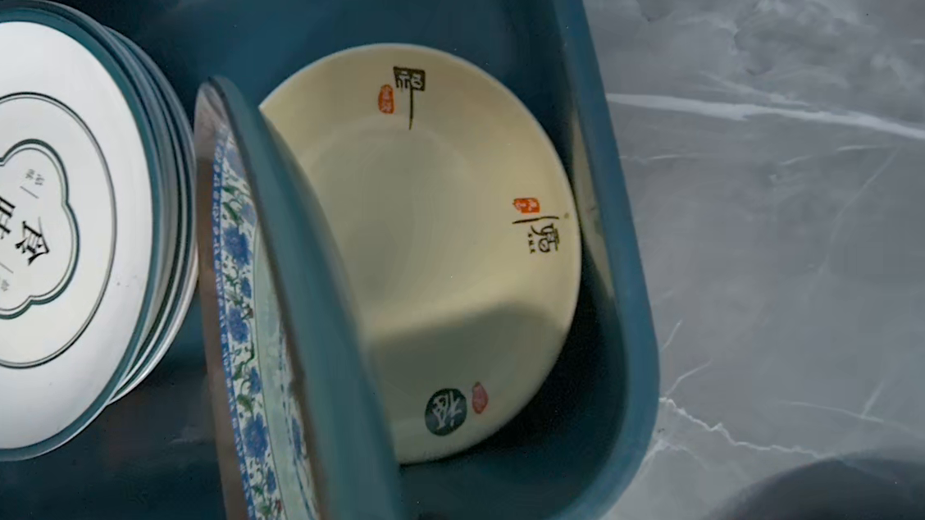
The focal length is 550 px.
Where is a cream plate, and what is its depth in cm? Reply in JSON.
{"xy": [434, 260], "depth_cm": 22.4}
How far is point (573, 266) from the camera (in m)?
0.194
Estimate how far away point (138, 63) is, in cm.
24.2
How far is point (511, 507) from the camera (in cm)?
16.6
